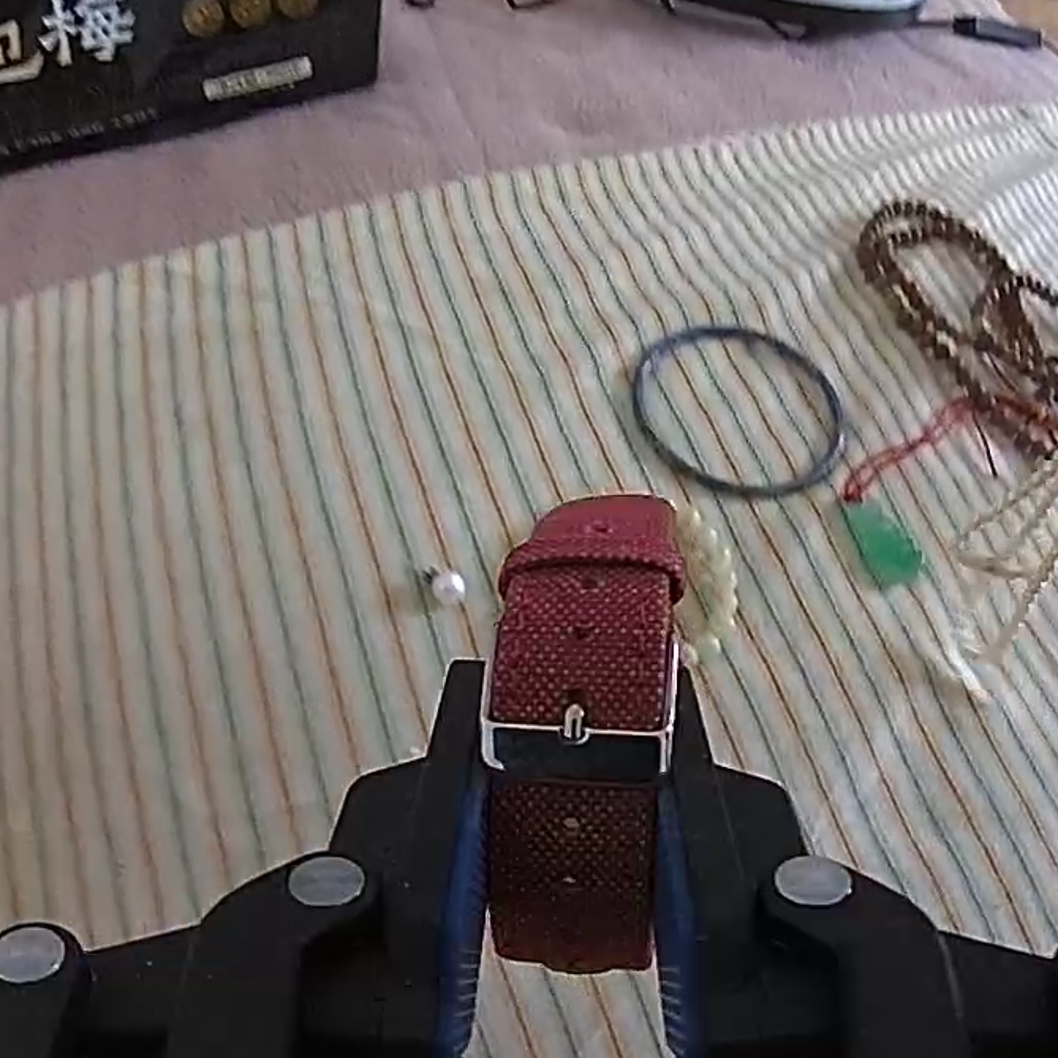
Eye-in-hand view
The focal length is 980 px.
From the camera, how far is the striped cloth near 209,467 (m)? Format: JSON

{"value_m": 0.28}

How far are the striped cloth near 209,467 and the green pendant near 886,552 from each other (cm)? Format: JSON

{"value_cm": 21}

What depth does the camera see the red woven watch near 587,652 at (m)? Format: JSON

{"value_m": 0.11}

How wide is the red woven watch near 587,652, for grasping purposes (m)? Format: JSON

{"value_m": 0.02}

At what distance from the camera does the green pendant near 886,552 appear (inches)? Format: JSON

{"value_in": 11}

